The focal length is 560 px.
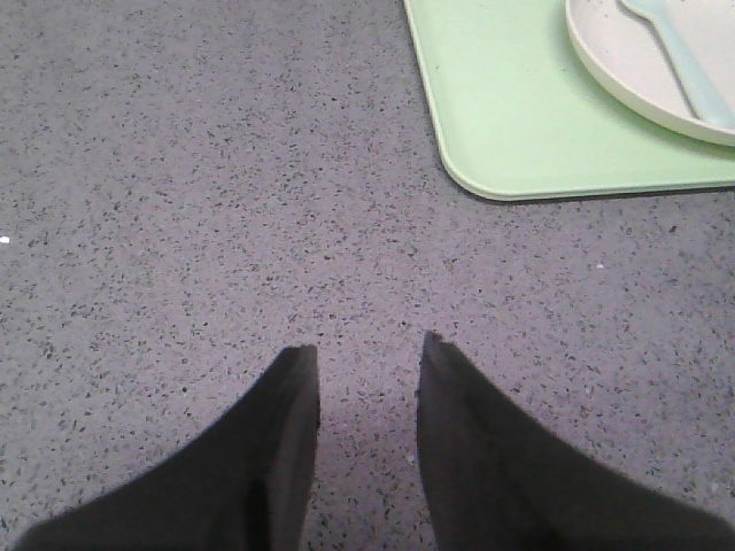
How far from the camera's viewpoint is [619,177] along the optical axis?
33.0 cm

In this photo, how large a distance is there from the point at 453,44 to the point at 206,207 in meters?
0.206

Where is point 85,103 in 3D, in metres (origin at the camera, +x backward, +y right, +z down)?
(-0.343, -0.171, -0.088)

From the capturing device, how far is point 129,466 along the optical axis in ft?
0.771

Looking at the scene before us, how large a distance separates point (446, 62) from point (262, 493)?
13.88 inches

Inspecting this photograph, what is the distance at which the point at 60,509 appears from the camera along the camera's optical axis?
0.225m

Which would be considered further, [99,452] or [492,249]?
[492,249]

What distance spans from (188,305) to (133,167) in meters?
0.097

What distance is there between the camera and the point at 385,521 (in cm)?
22.9

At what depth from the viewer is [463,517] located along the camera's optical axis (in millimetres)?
86

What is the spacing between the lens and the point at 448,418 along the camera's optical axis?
9.7 centimetres

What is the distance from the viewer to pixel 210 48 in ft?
1.233

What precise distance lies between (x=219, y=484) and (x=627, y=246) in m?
0.289

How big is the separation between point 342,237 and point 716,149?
9.28 inches

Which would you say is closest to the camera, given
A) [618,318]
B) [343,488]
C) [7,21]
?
[343,488]

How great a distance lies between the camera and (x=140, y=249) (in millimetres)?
290

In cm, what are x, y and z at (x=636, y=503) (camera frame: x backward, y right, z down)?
(-6.4, 3.0, 2.8)

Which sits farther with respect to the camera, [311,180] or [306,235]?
[311,180]

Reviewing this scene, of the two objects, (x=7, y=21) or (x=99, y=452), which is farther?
(x=7, y=21)

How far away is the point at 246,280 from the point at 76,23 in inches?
9.33

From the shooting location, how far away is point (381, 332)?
27.3 cm

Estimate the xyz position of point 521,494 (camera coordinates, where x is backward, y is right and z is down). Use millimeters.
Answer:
(-65, 18, 28)

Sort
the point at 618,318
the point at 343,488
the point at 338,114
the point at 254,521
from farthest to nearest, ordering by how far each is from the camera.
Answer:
the point at 338,114 → the point at 618,318 → the point at 343,488 → the point at 254,521
